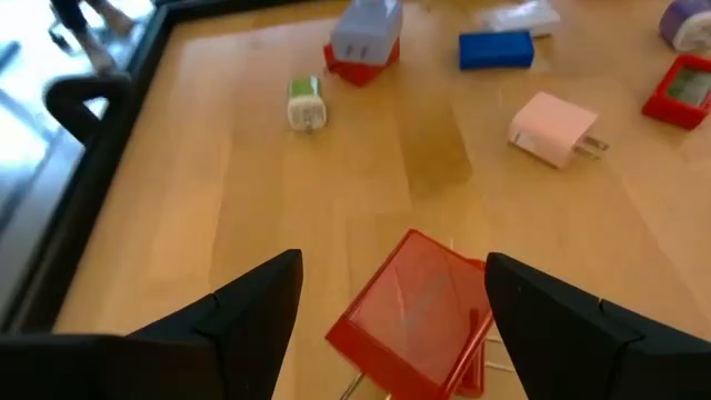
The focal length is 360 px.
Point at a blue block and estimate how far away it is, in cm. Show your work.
Position in the image: (492, 49)
Edge pixels: (460, 51), (533, 48)
Size in the image = sqrt((533 - 460)^2 + (51 - 48)^2) = 73 px
True size ≈ 6.1 cm
Depth = focal length * true size / size in the image = 360 * 6.1 / 73 = 30.1 cm
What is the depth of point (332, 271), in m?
0.229
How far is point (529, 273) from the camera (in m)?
0.088
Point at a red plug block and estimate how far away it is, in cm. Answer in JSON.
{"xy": [359, 72], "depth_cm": 31.6}
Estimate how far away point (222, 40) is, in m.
0.404
